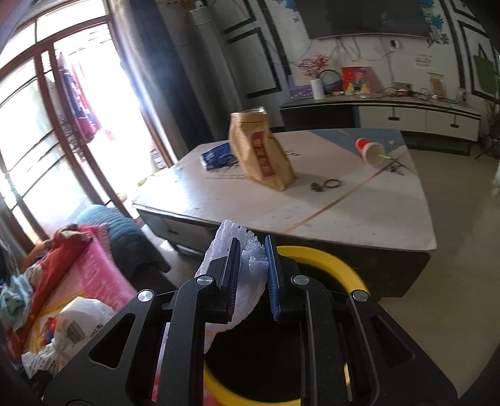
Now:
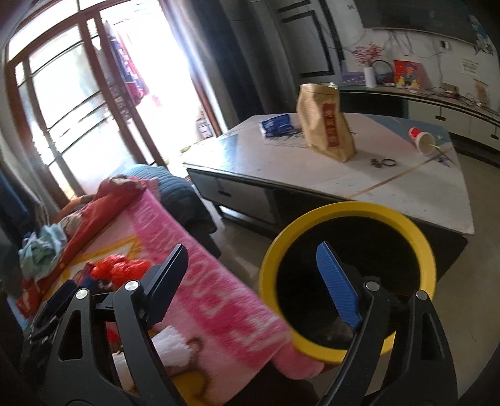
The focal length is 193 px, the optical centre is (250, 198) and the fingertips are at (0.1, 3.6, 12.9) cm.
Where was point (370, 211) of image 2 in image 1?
[297, 256]
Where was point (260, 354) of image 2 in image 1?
out of view
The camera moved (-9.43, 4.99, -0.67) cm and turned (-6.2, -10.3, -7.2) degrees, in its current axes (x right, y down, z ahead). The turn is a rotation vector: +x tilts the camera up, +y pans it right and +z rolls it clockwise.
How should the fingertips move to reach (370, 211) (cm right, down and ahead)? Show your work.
In image 1: (297, 256)
Lens distortion: too large to triangulate
Estimated depth ~ 29.2 cm
Right of the camera ~ 21.3 cm
Down from the camera ~ 2.3 cm
Offset = (right, down, depth) - fingertips = (21.3, 2.3, 29.2) - (0.1, 3.6, 12.9) = (21.2, -1.3, 16.3) cm
Is that point where the fingertips would close? no
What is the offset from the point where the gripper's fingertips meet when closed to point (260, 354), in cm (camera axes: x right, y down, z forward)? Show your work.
In image 1: out of view, so can't triangulate
Estimated depth ~ 14.7 cm
Right of the camera ~ 1.0 cm
Down from the camera ~ 15.6 cm
Offset = (right, down, depth) - fingertips = (1.0, 15.6, 14.7) - (0.1, 3.6, 12.9) = (0.9, 12.0, 1.8) cm
Is that point where the fingertips would close? no
